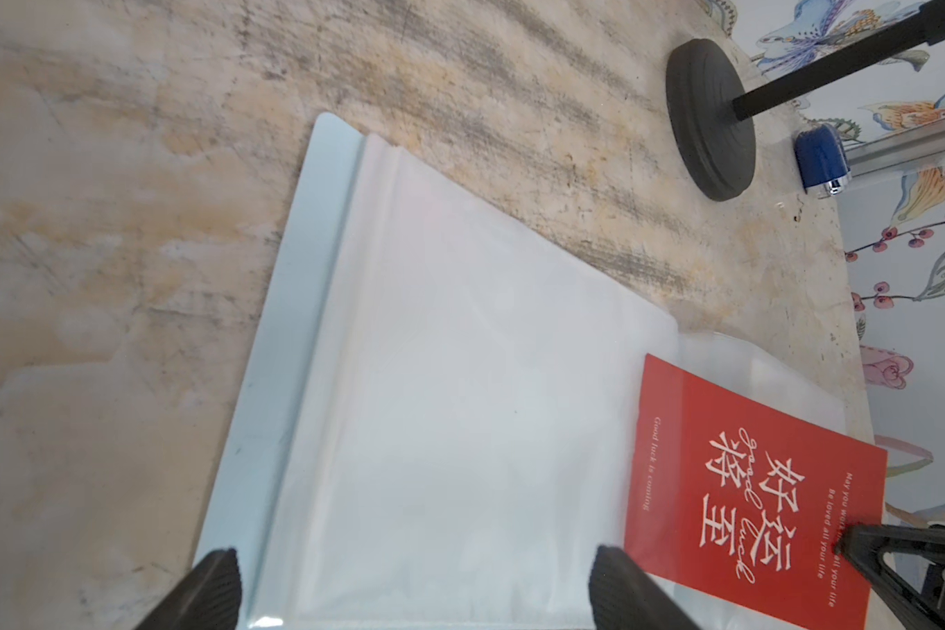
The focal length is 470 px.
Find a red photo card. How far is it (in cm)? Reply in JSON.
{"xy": [751, 487], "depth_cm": 23.1}
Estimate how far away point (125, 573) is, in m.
0.107
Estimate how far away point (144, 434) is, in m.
0.113
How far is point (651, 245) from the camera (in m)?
0.280
